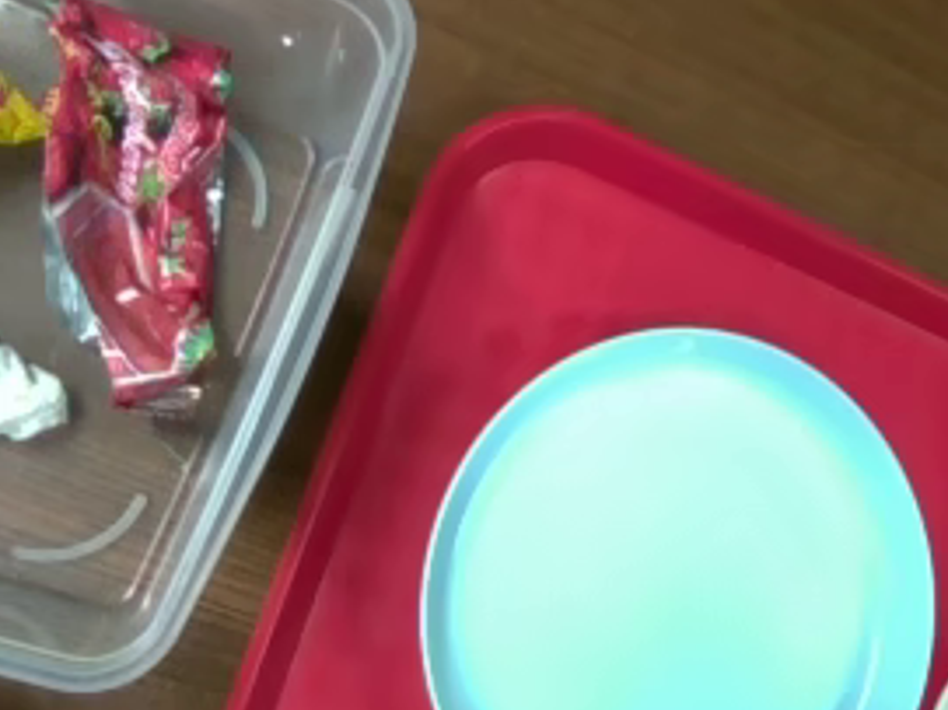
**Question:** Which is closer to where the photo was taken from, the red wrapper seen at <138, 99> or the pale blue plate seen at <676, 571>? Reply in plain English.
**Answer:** Looking at the red wrapper seen at <138, 99> and the pale blue plate seen at <676, 571>, the camera sits closer to the red wrapper.

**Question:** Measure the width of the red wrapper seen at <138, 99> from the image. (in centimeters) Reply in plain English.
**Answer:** To grasp the red wrapper seen at <138, 99>, the gripper must open about 4.6 centimeters.

